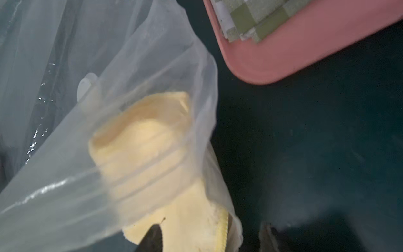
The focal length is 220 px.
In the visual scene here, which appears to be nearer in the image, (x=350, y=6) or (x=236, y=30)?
(x=350, y=6)

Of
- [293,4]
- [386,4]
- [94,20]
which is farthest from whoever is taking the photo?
[94,20]

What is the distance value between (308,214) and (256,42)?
127 mm

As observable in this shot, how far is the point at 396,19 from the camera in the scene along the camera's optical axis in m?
0.123

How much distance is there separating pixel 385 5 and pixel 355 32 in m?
0.020

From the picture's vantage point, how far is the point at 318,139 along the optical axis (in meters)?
0.155

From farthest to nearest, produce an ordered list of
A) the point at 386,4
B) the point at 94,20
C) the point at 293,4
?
the point at 94,20 > the point at 293,4 > the point at 386,4

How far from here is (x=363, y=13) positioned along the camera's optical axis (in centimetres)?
13.2

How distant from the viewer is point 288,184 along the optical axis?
168 millimetres

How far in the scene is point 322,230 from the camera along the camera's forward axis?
158mm

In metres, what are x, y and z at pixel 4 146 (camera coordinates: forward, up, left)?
(0.506, -0.044, 0.460)

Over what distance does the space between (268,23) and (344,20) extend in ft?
0.163

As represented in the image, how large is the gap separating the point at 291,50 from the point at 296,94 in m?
0.030

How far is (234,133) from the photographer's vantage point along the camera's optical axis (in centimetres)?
19.0

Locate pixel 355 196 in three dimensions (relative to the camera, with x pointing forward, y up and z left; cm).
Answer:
(14.6, -4.3, -10.2)

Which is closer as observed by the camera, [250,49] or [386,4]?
[386,4]

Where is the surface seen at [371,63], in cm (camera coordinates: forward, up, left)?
(13.6, 3.7, -10.8)

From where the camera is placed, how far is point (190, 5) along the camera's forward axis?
20.5cm

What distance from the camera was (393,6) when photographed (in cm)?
12.5

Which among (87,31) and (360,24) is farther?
(87,31)

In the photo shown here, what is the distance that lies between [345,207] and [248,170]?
69 millimetres

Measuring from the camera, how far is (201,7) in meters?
0.199
